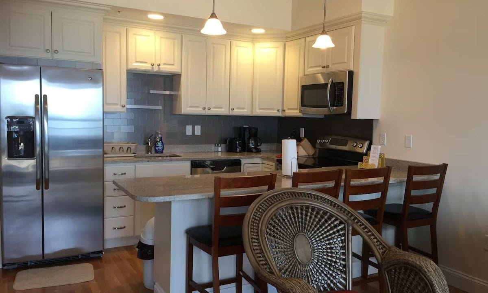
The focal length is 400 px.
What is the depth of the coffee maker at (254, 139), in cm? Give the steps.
Edge pixels: (253, 126), (253, 152)
Actual size ~ 32.6 cm
Size in pixels = 152 - 126 = 26 px
Distance from the camera = focal length * actual size / size in pixels = 400 * 32.6 / 26 = 501.5 cm
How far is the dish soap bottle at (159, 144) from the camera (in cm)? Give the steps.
Edge pixels: (159, 131), (158, 153)
Actual size ~ 24.9 cm
Size in pixels = sqrt((159 - 158)**2 + (153 - 131)**2) = 22 px
Distance from the camera = focal length * actual size / size in pixels = 400 * 24.9 / 22 = 452.7 cm
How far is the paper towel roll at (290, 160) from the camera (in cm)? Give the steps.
Edge pixels: (289, 139), (289, 176)
Actual size ~ 27.2 cm
Size in pixels = 176 - 139 = 37 px
Distance from the camera = focal length * actual size / size in pixels = 400 * 27.2 / 37 = 294.1 cm
